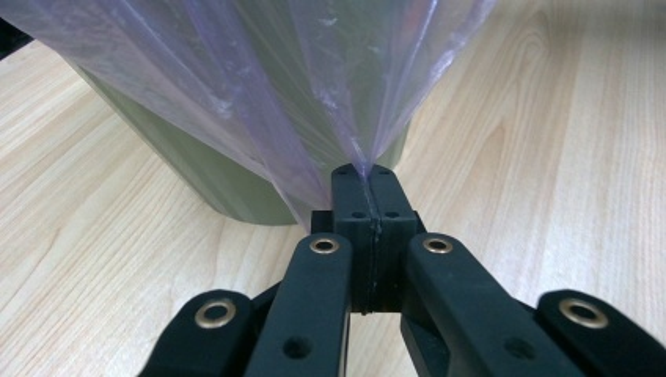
Operator: From the camera's viewpoint, is the spot at (270, 69) closer in than the spot at (321, 280)? (yes/no)
Robot: No
Operator: the depth at the spot at (652, 131) (meters)? Roughly is fine. Answer in a sentence.
Robot: By my estimate, the spot at (652, 131) is 0.22 m from the camera.
Operator: If I'm looking through this camera, how far away is the spot at (373, 261) (meters)? Roughly is fine. Answer in a sentence.
Robot: The distance from the camera to the spot at (373, 261) is 0.09 m.
